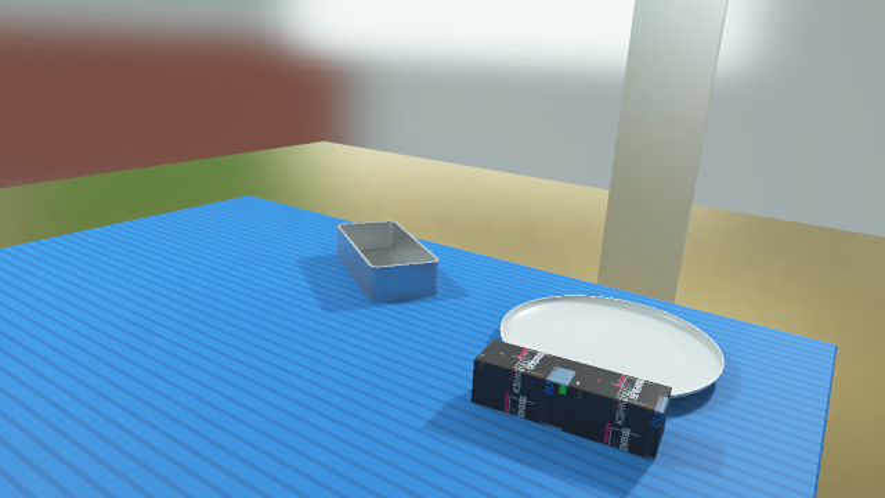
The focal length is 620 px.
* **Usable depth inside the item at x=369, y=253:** 3.9 cm
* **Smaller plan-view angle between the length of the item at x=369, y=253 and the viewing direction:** 23°
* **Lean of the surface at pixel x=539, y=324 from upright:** 83°
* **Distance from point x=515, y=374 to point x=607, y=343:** 17.6 cm
